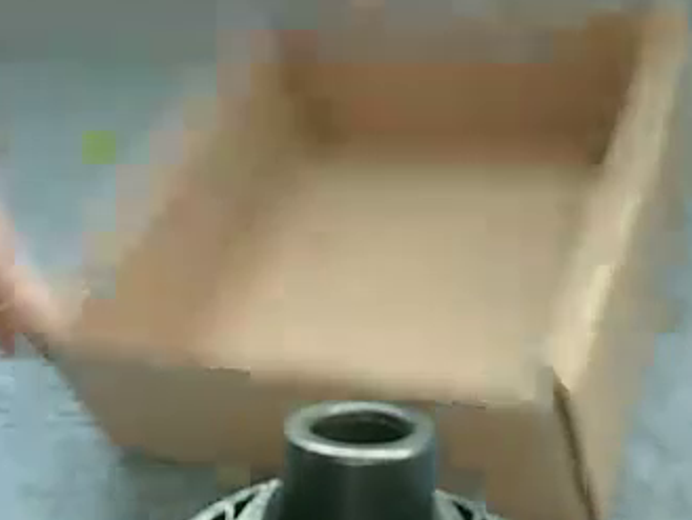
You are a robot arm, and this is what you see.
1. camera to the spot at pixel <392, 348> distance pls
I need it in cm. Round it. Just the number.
28
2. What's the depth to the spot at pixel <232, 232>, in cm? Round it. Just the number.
33
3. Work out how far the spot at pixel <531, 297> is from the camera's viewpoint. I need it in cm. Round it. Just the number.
28
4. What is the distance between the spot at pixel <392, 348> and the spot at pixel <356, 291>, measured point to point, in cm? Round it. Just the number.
3
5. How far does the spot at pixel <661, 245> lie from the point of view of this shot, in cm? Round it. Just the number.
26
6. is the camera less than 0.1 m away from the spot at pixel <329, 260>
No
